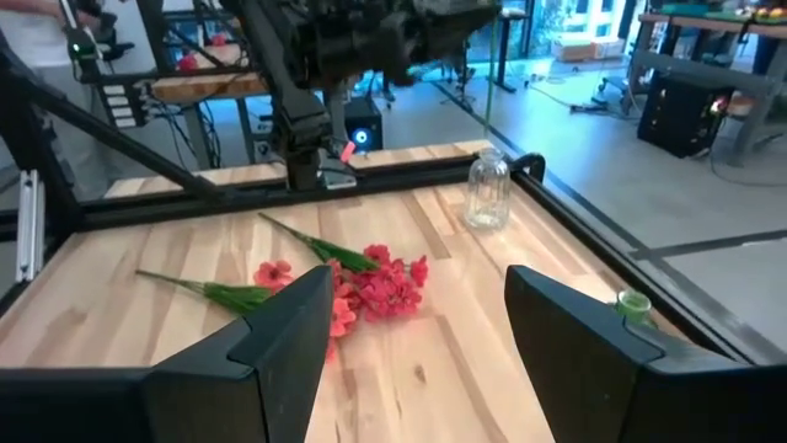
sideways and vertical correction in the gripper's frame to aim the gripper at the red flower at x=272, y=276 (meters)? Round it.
0.13 meters left, 0.14 meters down

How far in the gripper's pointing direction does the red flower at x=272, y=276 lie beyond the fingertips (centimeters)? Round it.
25 centimeters

